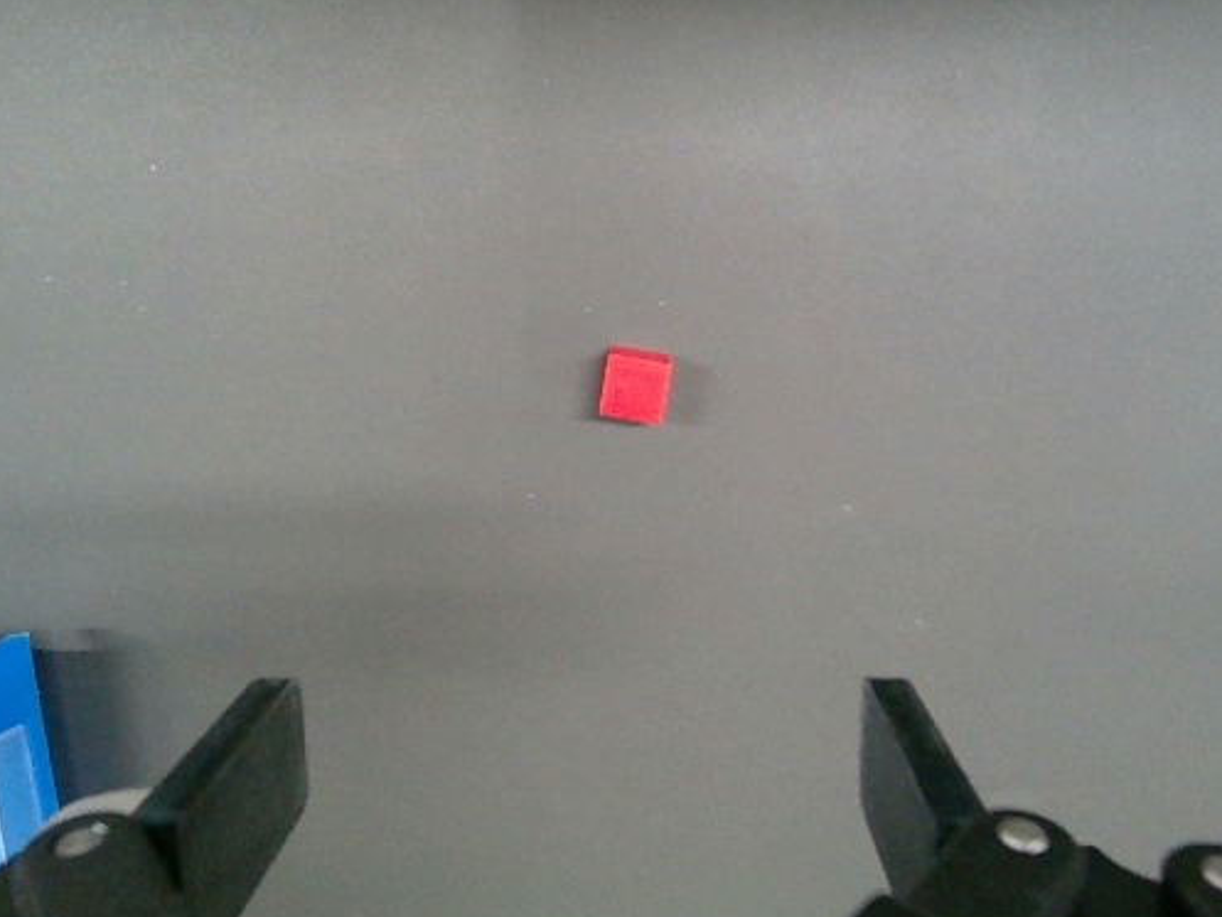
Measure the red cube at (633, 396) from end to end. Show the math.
True size ≈ 4.1 cm
Edge pixels: (630, 422), (641, 352)
Apparent size = √((641 − 630)² + (422 − 352)²) = 71 px
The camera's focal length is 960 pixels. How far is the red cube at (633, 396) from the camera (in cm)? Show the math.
Depth = focal length × true size ÷ apparent size = 960 × 4.1 ÷ 71 = 55.4 cm
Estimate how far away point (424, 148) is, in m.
0.549
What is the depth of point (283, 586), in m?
0.583
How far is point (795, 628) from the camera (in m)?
0.586
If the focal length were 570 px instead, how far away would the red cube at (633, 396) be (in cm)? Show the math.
Depth = focal length × true size ÷ apparent size = 570 × 4.1 ÷ 71 = 32.9 cm
